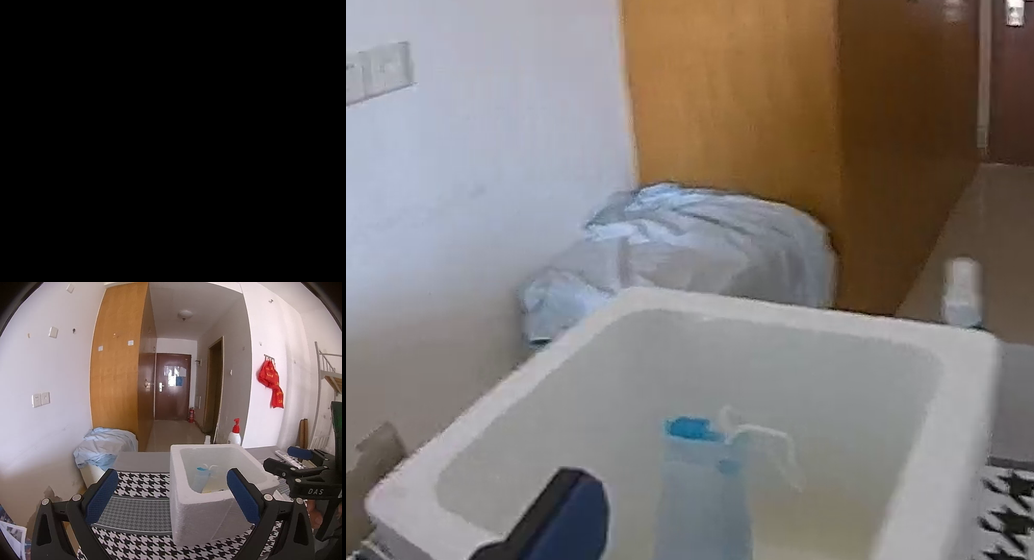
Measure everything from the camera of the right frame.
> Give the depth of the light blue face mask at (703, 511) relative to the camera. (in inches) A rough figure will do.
The light blue face mask at (703, 511) sits about 10 inches away.
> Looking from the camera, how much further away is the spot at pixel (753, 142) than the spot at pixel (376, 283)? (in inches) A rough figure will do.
Depth difference is 16 inches.
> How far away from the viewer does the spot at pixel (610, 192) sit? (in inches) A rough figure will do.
The depth is 64 inches.
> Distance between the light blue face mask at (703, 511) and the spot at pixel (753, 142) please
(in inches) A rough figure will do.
About 52 inches apart.
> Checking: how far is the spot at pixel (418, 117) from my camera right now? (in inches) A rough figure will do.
The spot at pixel (418, 117) sits about 44 inches away.
